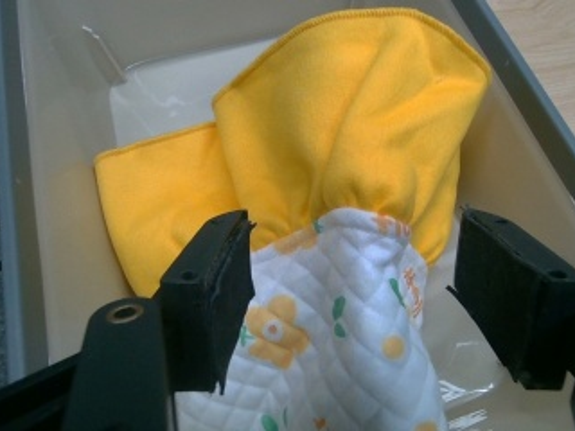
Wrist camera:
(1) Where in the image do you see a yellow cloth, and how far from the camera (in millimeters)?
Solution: [356, 115], 127 millimetres
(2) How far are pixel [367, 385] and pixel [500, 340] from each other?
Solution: roughly 49 millimetres
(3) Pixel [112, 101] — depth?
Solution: roughly 244 millimetres
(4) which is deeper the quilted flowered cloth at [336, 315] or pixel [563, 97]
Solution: pixel [563, 97]
